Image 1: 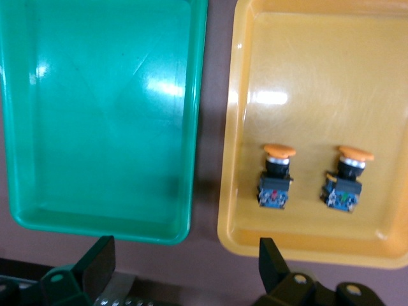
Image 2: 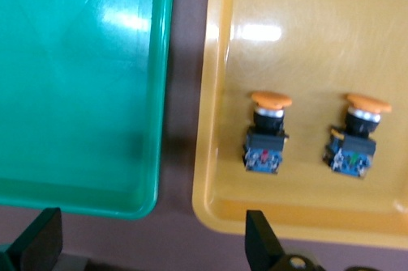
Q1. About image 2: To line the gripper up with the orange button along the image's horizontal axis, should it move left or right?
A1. right

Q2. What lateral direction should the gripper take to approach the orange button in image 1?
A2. right

